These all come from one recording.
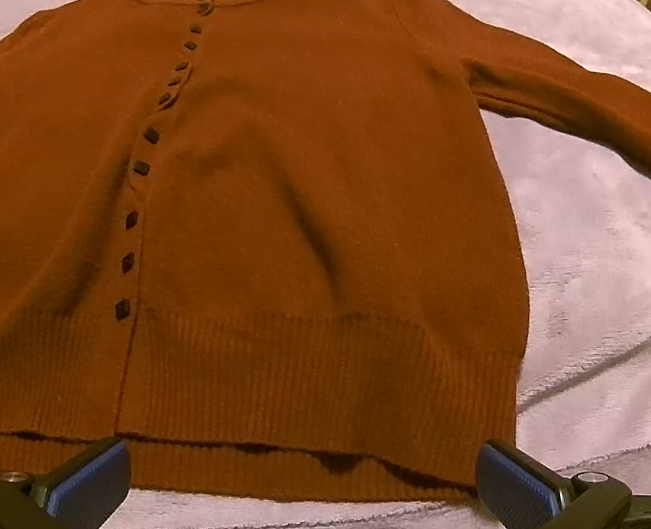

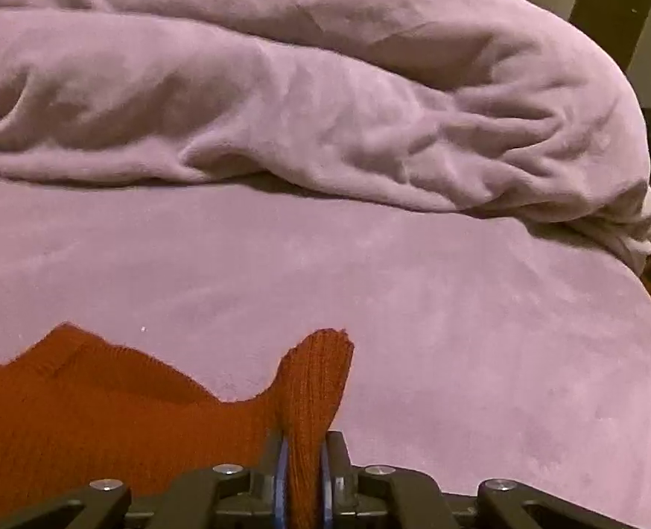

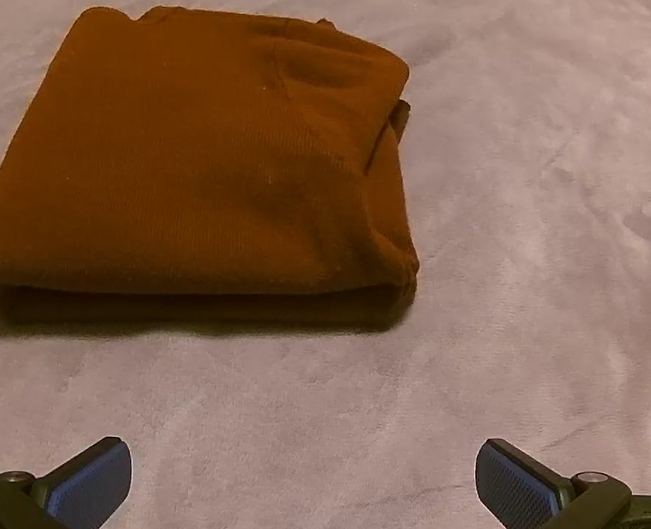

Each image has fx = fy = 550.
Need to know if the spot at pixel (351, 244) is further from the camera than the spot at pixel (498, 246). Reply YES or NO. NO
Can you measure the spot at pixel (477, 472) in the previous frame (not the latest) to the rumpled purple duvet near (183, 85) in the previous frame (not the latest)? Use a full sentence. The distance from the spot at pixel (477, 472) in the previous frame (not the latest) to the rumpled purple duvet near (183, 85) in the previous frame (not the latest) is 0.328 metres.
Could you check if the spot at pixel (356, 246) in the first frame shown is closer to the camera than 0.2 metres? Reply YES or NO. NO
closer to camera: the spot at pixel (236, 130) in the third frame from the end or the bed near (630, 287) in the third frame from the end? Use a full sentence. When the spot at pixel (236, 130) in the third frame from the end and the bed near (630, 287) in the third frame from the end are compared by distance to the camera, the closer is the bed near (630, 287) in the third frame from the end.
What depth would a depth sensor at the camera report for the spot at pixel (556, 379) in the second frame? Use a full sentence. Measured from the camera, the spot at pixel (556, 379) in the second frame is 0.297 metres away.
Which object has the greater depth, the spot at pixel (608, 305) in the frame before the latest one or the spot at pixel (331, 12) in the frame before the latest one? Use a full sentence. Checking the spot at pixel (608, 305) in the frame before the latest one against the spot at pixel (331, 12) in the frame before the latest one, the farther from the camera turns out to be the spot at pixel (331, 12) in the frame before the latest one.
